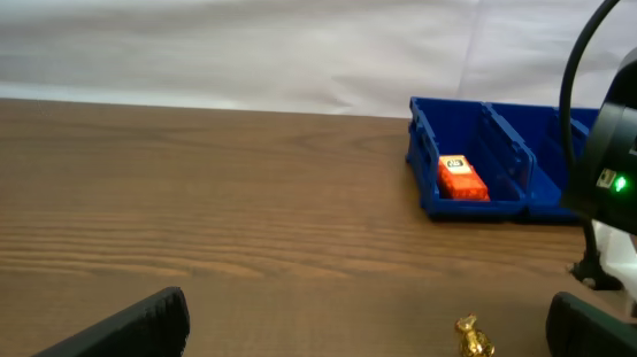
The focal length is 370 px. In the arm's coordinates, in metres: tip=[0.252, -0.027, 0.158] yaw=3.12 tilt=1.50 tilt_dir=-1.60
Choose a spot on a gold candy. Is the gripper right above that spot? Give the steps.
Gold candy: at (476, 348)
Where the gripper would land: below the picture
Error right in the picture ≈ 0.091 m
Error up in the picture ≈ 0.105 m
Picture right, in the arm's axes = (cos(yaw), sin(yaw)) = (cos(3.12), sin(3.12)) = (-1.000, 0.022)
Picture up, in the arm's axes = (-sin(yaw), cos(yaw)) = (-0.022, -1.000)
Move = error right · picture right + error up · picture up = 0.091 · (-1.000, 0.022) + 0.105 · (-0.022, -1.000) = (-0.093, -0.103) m
New position = tip + move = (0.252, -0.027) + (-0.093, -0.103) = (0.159, -0.130) m
Distance to move = √((-0.093)² + (-0.103)²) = 0.139 m
Lined up (within 0.02 m)? 0.139 ≥ 0.02, so no
